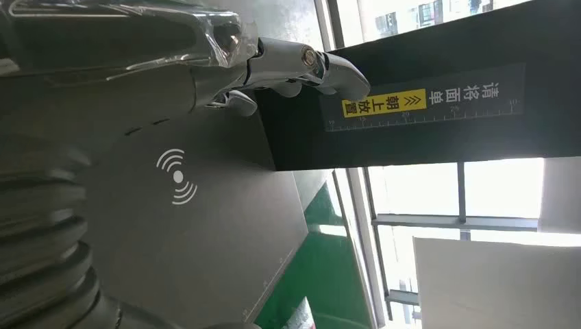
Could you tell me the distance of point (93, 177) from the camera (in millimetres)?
189

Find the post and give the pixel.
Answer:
[410,116]

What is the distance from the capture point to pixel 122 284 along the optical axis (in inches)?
7.93

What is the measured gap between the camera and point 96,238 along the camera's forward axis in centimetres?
18.8
